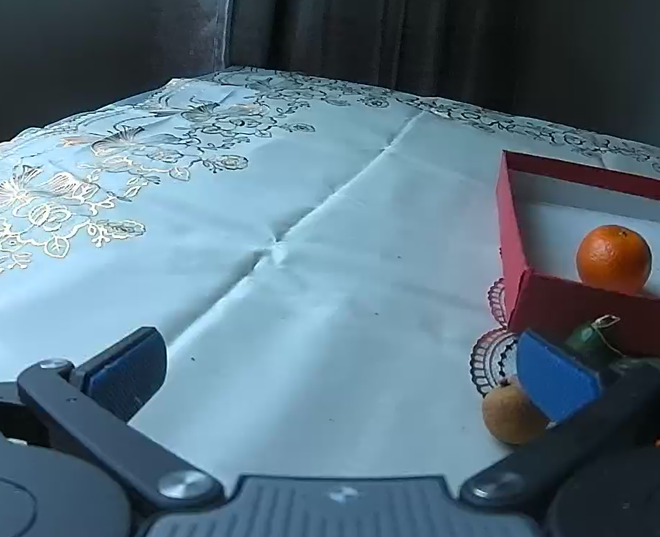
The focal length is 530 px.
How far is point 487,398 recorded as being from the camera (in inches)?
7.36

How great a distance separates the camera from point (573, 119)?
3.867 ft

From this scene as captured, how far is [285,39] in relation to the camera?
744 mm

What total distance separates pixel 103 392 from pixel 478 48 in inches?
49.23

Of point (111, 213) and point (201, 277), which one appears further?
point (111, 213)

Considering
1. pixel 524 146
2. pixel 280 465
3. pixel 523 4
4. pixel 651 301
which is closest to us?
pixel 280 465

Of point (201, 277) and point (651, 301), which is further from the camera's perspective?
point (201, 277)

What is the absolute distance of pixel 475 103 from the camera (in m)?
1.245

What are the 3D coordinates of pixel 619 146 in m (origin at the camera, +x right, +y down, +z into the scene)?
(0.335, -0.133, 0.539)

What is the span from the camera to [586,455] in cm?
6.9

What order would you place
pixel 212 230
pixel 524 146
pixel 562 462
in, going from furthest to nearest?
pixel 524 146 → pixel 212 230 → pixel 562 462

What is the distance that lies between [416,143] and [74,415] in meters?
0.425

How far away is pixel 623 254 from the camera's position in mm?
251

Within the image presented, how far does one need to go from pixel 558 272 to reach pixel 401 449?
16.8 centimetres

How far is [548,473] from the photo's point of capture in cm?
6.5

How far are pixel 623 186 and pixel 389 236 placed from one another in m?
0.203

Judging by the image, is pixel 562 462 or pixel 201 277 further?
pixel 201 277

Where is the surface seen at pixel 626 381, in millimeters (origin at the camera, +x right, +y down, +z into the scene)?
(55, 23, 88)

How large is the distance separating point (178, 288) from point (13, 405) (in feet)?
0.552

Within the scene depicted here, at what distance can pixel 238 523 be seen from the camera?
58 mm

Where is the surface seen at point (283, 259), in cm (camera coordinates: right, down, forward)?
(-2.5, -0.4, 28.2)

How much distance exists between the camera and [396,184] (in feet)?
1.257

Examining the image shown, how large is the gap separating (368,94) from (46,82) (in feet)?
1.630
